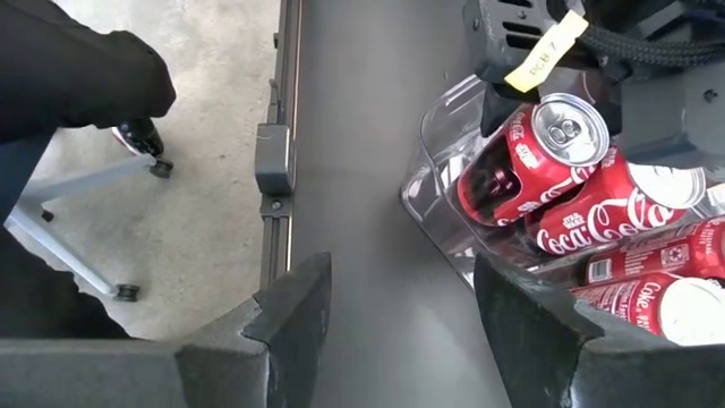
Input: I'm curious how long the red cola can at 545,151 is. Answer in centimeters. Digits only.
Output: 11.8
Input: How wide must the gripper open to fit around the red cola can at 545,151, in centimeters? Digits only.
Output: 6.4
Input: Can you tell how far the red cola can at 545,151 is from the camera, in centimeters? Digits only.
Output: 24.0
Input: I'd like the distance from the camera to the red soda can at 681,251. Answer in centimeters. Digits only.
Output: 24.1
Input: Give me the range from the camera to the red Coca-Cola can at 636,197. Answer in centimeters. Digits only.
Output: 23.4
